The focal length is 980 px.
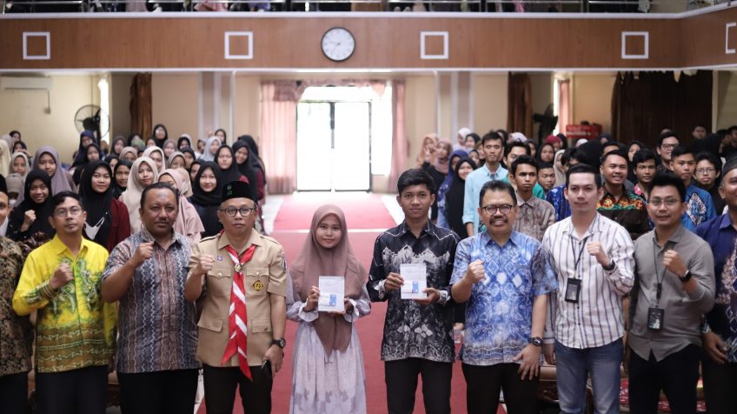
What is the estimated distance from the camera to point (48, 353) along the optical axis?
13.9ft

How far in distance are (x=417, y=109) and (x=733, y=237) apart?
17118 millimetres

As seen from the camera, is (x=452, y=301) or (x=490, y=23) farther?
(x=490, y=23)

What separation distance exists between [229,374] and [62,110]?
1629cm

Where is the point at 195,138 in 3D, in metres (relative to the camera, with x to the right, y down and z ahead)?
(-3.43, -1.36, 19.35)

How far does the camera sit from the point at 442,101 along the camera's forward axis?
17.3 metres

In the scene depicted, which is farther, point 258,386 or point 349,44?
point 349,44

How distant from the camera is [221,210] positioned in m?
4.43

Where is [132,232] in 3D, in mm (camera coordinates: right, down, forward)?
(-1812, 197, 7481)

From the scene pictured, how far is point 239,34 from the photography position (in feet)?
51.9

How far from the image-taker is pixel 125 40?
15.8m

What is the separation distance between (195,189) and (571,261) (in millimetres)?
4507

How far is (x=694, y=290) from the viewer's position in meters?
4.21

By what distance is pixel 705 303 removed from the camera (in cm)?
427

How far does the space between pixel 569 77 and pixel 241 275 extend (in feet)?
57.4

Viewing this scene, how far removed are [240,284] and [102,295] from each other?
1.98 feet

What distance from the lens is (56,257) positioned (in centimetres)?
433

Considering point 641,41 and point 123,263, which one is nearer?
point 123,263

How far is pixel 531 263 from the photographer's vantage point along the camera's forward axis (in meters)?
4.41

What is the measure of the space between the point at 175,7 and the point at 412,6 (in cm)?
405

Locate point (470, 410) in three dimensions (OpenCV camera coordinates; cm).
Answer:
(47, 93, 448)
